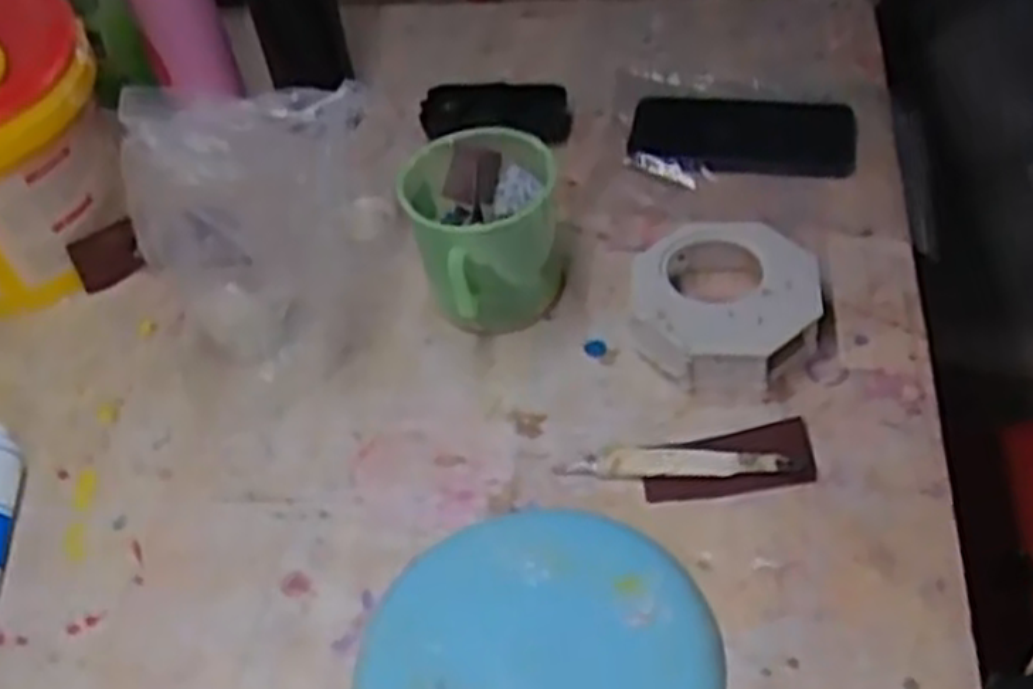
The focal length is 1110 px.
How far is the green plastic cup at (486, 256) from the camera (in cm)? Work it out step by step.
Edges: (479, 127), (479, 334)
Actual size across the line of sight ≈ 13.5 cm
Size in pixels = 334 − 127 = 207 px
Depth = focal length × actual size ÷ size in pixels = 1110 × 13.5 ÷ 207 = 72.4 cm
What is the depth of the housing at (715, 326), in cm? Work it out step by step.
Edges: (630, 306), (823, 306)
Actual size across the line of sight ≈ 12.3 cm
Size in pixels = 823 − 630 = 193 px
Depth = focal length × actual size ÷ size in pixels = 1110 × 12.3 ÷ 193 = 70.7 cm
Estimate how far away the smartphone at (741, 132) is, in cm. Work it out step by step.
Edges: (630, 131), (856, 141)
Actual size across the line of sight ≈ 17.4 cm
Size in pixels = √((856 − 630)² + (141 − 131)²) = 226 px
Depth = focal length × actual size ÷ size in pixels = 1110 × 17.4 ÷ 226 = 85.5 cm
